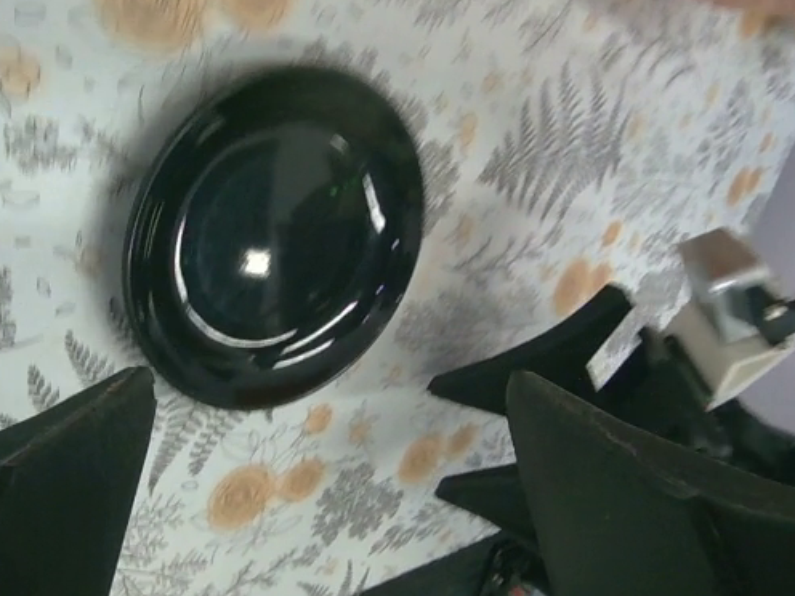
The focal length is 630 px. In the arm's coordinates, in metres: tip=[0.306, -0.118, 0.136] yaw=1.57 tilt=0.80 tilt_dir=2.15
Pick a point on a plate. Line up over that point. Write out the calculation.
Plate: at (274, 231)
Where the gripper would land: (140, 259)
Error right in the picture: about 0.063 m
Error up in the picture: about -0.008 m, after correcting for the viewing angle (in raw pixels, the point is above the landing spot)
Picture right, in the arm's axes = (cos(yaw), sin(yaw)) = (cos(1.57), sin(1.57)) = (0.001, 1.000)
Picture up, in the arm's axes = (-sin(yaw), cos(yaw)) = (-1.000, 0.001)
Move = error right * picture right + error up * picture up = 0.063 * (0.001, 1.000) + (-0.008) * (-1.000, 0.001) = (0.008, 0.063) m
New position = tip + move = (0.306, -0.118) + (0.008, 0.063) = (0.314, -0.055) m
Length of the move = sqrt(0.008^2 + 0.063^2) = 0.064 m
Lined up to begin with (within 0.02 m)? 0.064 >= 0.02, so no
